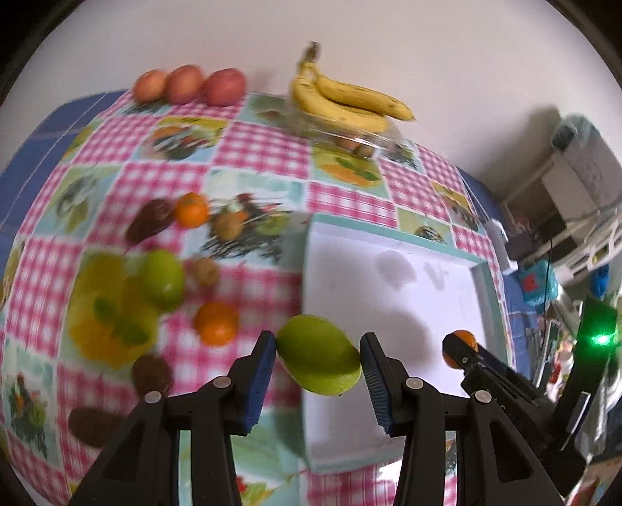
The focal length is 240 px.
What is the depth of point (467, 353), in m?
0.156
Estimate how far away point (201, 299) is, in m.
0.192
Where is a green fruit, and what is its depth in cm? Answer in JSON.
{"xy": [319, 356], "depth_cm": 10.9}
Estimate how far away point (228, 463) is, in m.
0.042
